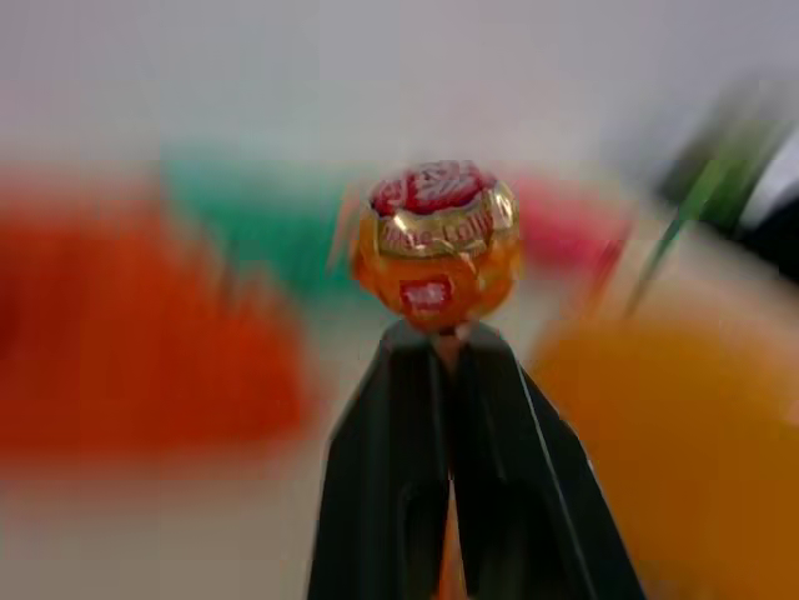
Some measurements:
Input: How wide is the orange lollipop, for grasping purposes? A rough figure will do.
Output: 3 cm
